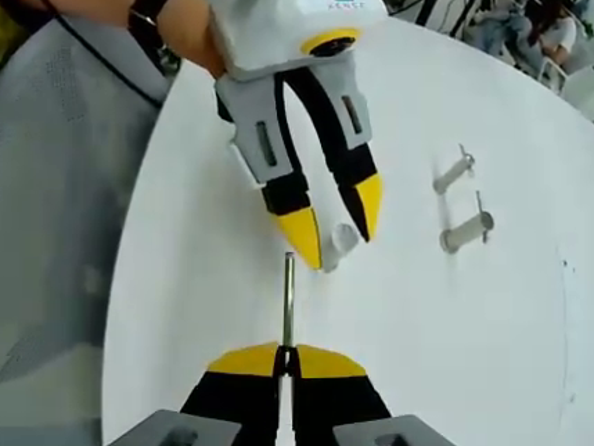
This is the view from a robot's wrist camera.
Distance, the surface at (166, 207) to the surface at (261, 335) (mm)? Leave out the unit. 144
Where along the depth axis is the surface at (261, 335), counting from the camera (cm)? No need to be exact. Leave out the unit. 23
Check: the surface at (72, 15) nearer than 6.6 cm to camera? no
